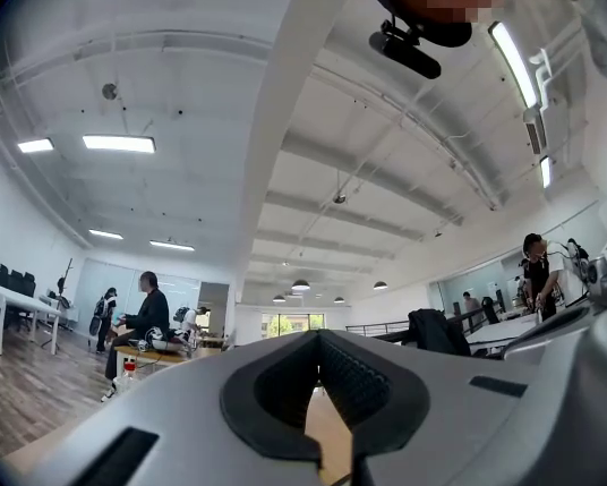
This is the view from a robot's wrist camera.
farther object (the point at (163, 209) | the point at (297, 297)) = point at (297, 297)
farther object (the point at (433, 177) | the point at (359, 250)) = point at (359, 250)
farther object (the point at (287, 254) | the point at (267, 127)) = point at (287, 254)
